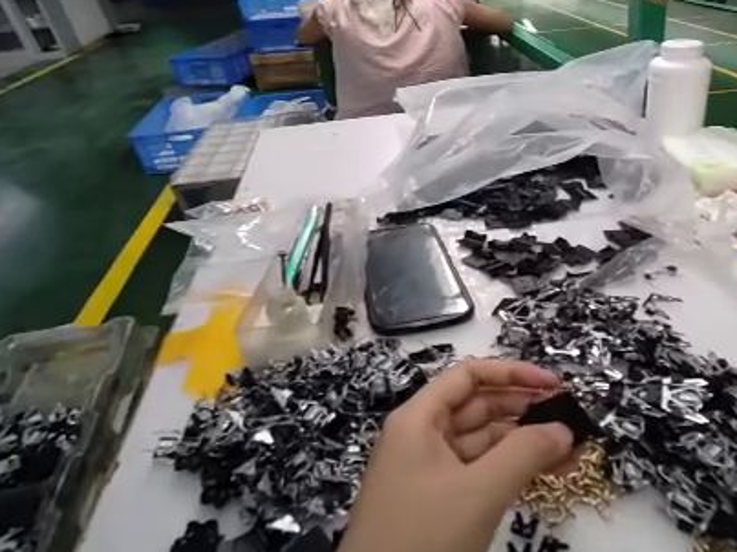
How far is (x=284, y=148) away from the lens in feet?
2.78

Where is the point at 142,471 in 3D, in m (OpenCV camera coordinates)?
(-0.131, 0.142, 0.426)

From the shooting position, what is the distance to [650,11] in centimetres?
67.8

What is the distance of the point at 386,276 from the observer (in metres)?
0.63

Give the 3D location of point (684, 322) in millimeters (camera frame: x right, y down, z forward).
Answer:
(233, 44, 442)

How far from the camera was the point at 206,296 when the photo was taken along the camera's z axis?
563 millimetres

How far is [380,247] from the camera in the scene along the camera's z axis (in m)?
0.62

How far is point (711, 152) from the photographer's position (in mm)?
582

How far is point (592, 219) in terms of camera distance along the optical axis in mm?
587

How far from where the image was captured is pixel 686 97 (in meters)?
0.59

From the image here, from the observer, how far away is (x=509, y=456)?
0.820 feet
